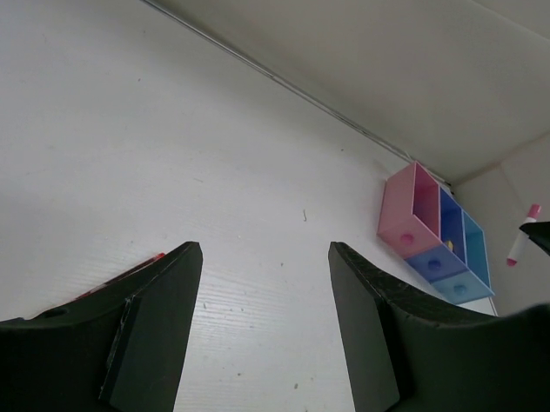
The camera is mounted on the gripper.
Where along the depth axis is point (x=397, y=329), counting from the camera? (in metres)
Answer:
Maybe 0.065 m.
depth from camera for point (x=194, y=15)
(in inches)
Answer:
Looks like 21.9 in.
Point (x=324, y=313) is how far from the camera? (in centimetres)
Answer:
42.2 cm or so.
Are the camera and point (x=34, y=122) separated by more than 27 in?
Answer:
No.
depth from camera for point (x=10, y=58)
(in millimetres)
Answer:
Approximately 330 mm.
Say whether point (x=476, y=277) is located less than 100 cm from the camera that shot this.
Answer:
Yes.
